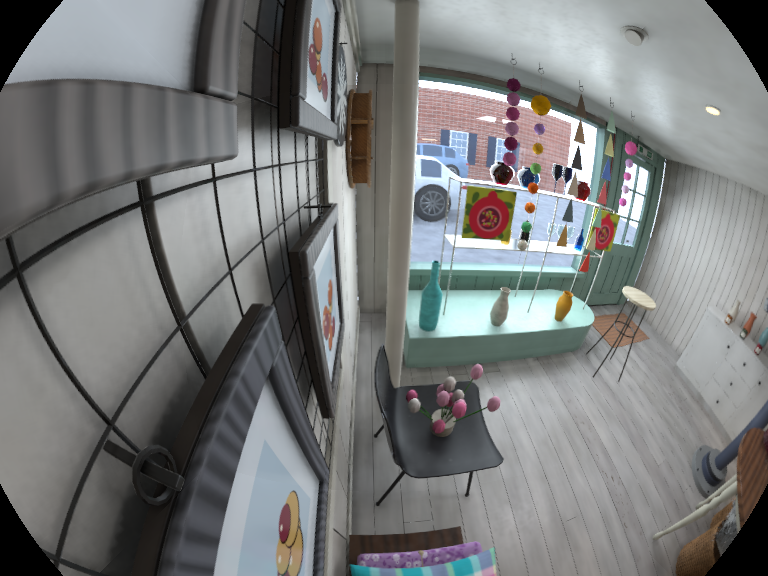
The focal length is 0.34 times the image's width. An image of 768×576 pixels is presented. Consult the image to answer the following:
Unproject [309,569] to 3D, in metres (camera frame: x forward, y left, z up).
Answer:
(0.175, 0.093, -0.351)

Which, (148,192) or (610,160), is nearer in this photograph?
(148,192)

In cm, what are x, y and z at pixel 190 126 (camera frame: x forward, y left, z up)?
(7.0, 7.9, 6.6)

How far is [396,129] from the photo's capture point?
898 millimetres

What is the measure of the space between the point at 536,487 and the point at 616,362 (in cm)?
164.7

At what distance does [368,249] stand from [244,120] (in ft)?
6.49

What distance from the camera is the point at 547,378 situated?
169.8 centimetres

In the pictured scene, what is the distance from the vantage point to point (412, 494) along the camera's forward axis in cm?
103.7

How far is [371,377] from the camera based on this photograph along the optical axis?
1781mm

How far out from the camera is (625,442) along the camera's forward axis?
3.391 feet

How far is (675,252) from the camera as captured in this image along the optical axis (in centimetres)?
172.5

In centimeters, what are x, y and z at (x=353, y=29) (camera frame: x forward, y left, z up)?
(82.6, 15.1, 128.4)

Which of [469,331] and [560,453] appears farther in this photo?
[469,331]

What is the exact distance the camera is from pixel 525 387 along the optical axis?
1646 mm

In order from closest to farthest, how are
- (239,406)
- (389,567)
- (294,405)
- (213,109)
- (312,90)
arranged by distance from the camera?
1. (213,109)
2. (239,406)
3. (294,405)
4. (312,90)
5. (389,567)

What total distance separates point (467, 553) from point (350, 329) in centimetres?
130.8

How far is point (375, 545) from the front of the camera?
62.1 centimetres

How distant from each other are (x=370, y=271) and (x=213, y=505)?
2.22 m

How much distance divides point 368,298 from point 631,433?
258.9 centimetres

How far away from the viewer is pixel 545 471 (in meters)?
1.05

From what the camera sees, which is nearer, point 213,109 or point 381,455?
point 213,109

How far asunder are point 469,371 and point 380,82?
2278mm

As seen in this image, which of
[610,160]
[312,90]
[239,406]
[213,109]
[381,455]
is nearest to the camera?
[213,109]
